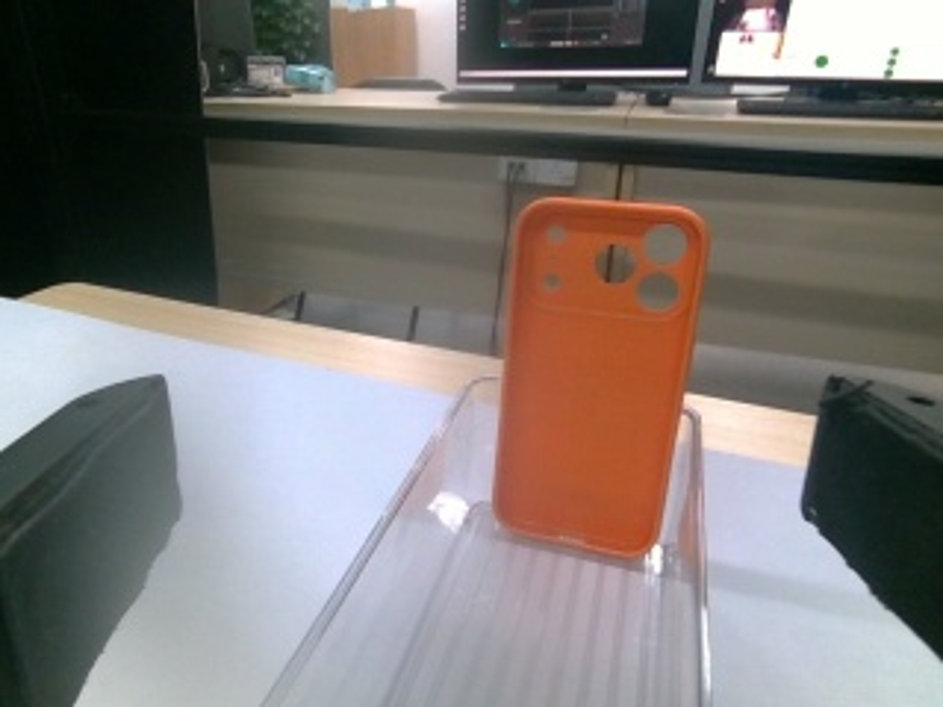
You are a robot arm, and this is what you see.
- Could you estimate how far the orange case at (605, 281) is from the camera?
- 26.4 centimetres.
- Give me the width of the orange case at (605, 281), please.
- 7.3 centimetres.
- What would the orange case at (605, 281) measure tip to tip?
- 15.1 centimetres.
